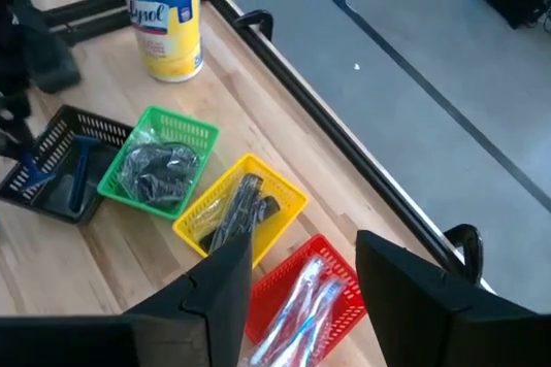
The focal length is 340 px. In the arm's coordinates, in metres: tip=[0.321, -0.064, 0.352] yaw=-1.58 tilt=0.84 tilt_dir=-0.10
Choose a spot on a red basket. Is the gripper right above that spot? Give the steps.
Red basket: pixel (271, 289)
Spot straight below the gripper: (255, 328)
Error right in the picture ≈ 0.021 m
Error up in the picture ≈ 0.049 m
Picture right, in the arm's axes = (cos(yaw), sin(yaw)) = (cos(-1.58), sin(-1.58)) = (-0.009, -1.000)
Picture up, in the arm's axes = (-sin(yaw), cos(yaw)) = (1.000, -0.009)
Move = error right × picture right + error up × picture up = 0.021 × (-0.009, -1.000) + 0.049 × (1.000, -0.009) = (0.049, -0.021) m
Goal = tip + move = (0.321, -0.064) + (0.049, -0.021) = (0.370, -0.085) m
Distance to move = √(0.049² + (-0.021)²) = 0.053 m
Lined up (within 0.02 m)? 0.053 ≥ 0.02, so no
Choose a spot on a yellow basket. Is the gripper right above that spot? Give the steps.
Yellow basket: pixel (278, 189)
Spot straight below the gripper: (255, 328)
Error right in the picture ≈ 0.024 m
Error up in the picture ≈ 0.184 m
Picture right, in the arm's axes = (cos(yaw), sin(yaw)) = (cos(-1.58), sin(-1.58)) = (-0.009, -1.000)
Picture up, in the arm's axes = (-sin(yaw), cos(yaw)) = (1.000, -0.009)
Move = error right × picture right + error up × picture up = 0.024 × (-0.009, -1.000) + 0.184 × (1.000, -0.009) = (0.184, -0.026) m
Goal = tip + move = (0.321, -0.064) + (0.184, -0.026) = (0.505, -0.090) m
Distance to move = √(0.184² + (-0.026)²) = 0.186 m
Lined up (within 0.02 m)? 0.186 ≥ 0.02, so no
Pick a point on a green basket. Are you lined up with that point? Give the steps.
Green basket: pixel (180, 128)
Spot straight below the gripper: (255, 328)
Error right in the picture ≈ -0.126 m
Error up in the picture ≈ 0.276 m
Picture right, in the arm's axes = (cos(yaw), sin(yaw)) = (cos(-1.58), sin(-1.58)) = (-0.009, -1.000)
Picture up, in the arm's axes = (-sin(yaw), cos(yaw)) = (1.000, -0.009)
Move = error right × picture right + error up × picture up = -0.126 × (-0.009, -1.000) + 0.276 × (1.000, -0.009) = (0.277, 0.124) m
Goal = tip + move = (0.321, -0.064) + (0.277, 0.124) = (0.598, 0.060) m
Distance to move = √(0.277² + 0.124²) = 0.303 m
Lined up (within 0.02 m)? 0.303 ≥ 0.02, so no
